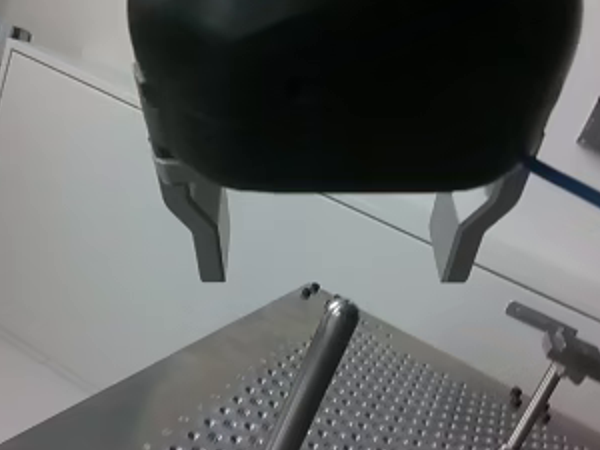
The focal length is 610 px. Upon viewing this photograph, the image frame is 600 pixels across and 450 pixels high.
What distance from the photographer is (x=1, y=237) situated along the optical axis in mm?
1481

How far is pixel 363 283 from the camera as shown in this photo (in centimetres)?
115.4

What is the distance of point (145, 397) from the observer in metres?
0.380

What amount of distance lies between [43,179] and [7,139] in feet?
0.459

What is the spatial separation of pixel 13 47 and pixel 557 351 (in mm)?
1374

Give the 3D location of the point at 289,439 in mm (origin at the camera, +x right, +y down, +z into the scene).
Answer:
(-4, 75, 212)

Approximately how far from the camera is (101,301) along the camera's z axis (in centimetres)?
139.4

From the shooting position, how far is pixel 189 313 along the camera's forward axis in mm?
1311

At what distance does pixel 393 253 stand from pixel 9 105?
0.965 m

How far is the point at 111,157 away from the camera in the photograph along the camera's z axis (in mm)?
1334

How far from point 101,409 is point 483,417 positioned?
351 mm

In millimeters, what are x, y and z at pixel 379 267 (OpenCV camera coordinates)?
(148, 79, 1140)

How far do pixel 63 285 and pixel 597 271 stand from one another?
118.1cm

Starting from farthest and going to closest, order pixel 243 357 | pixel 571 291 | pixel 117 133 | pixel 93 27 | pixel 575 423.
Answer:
pixel 93 27, pixel 117 133, pixel 571 291, pixel 575 423, pixel 243 357

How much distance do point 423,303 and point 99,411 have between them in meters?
0.842

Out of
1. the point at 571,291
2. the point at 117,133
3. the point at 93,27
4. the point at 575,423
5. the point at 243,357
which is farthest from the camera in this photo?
the point at 93,27

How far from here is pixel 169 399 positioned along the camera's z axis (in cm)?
38.7

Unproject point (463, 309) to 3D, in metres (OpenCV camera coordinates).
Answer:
(0.292, 0.151, 1.094)

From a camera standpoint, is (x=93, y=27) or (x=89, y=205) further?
(x=93, y=27)

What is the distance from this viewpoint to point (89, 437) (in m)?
0.326

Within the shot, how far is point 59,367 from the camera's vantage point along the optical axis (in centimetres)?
146.3

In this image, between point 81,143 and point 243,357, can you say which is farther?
point 81,143

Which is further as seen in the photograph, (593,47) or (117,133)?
(117,133)
